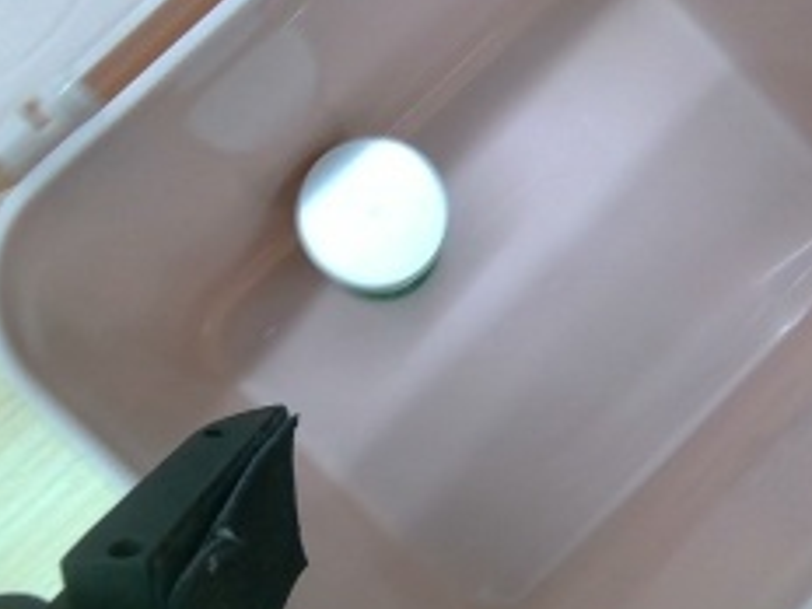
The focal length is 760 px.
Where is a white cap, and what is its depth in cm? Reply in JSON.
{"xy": [372, 218], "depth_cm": 20.5}
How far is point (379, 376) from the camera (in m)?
0.26
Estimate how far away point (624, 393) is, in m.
0.27
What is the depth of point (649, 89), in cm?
26.6
